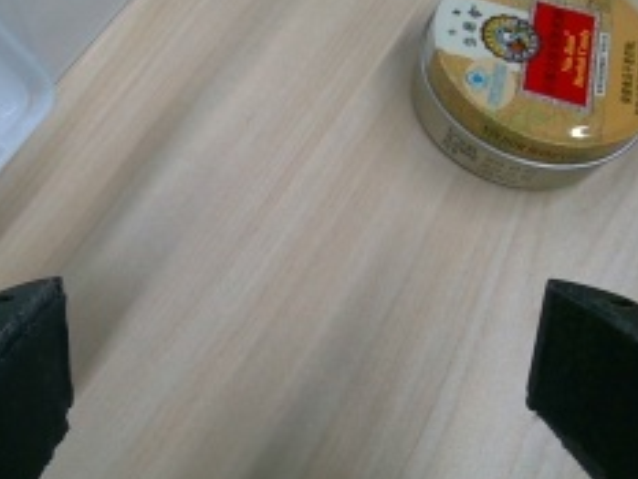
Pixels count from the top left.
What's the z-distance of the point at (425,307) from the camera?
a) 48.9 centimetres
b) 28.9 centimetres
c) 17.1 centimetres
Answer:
c
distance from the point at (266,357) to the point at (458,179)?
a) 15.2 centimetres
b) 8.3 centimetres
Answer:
b
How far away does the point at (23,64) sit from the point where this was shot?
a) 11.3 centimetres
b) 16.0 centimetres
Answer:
a
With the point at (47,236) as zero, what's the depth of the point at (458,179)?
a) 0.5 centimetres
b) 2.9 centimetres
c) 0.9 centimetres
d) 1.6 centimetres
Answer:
b
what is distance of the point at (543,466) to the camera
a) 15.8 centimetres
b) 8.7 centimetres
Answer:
a
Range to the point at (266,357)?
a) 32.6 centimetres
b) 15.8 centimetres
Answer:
b
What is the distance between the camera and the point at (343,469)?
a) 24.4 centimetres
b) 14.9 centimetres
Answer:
b
